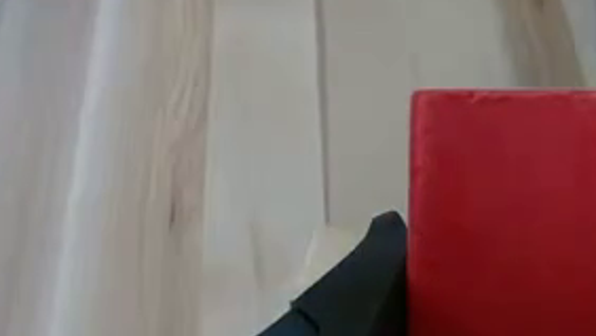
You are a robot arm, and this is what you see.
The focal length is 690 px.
Quick sanity check: pixel (235, 182) more than 20 cm out from the camera? True or false?
True

how far away is pixel (43, 206) from pixel (108, 127)
A rough figure will do.
4 cm

What is the depth value of pixel (43, 206)? A rough figure will do.
25 cm

Guess how far pixel (60, 280) is from the lens. A rough figure will do.
24 cm

I wonder if pixel (491, 148) is further away from the camera than pixel (89, 189). True or false?
False

Find the distance between pixel (108, 127) and the camera. A rough figure will do.
27 cm

Are the camera and pixel (246, 178) separated by more than 60 cm? True or false?
False

Work out how far pixel (89, 189) is from pixel (60, 280). A rough figure will do.
3 cm

